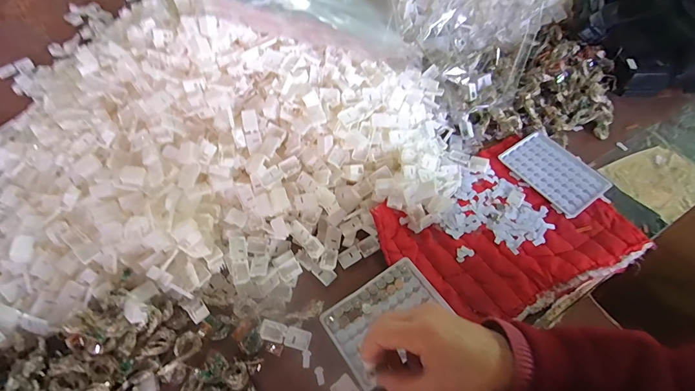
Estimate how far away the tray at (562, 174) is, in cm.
52.4
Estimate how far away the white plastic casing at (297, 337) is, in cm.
39.9
